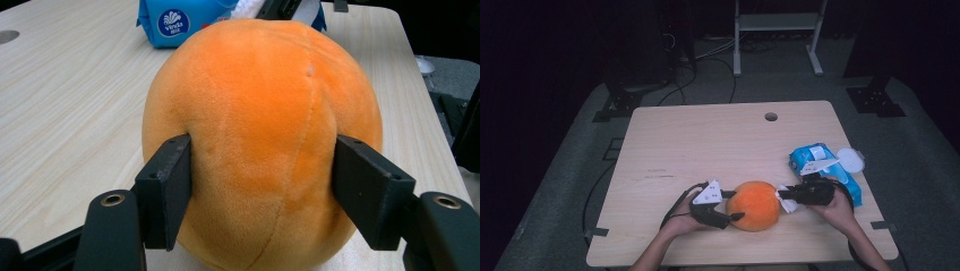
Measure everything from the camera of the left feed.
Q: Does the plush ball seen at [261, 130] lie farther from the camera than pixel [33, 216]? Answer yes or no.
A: No.
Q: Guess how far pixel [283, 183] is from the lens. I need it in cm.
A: About 7.9 centimeters.
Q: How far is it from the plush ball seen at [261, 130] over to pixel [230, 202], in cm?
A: About 2.5 centimeters.
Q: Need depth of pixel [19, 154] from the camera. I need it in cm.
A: About 18.7 centimeters.
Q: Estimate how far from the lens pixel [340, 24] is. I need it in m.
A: About 0.341 meters.
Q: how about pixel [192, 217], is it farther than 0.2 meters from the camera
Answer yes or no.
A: No.
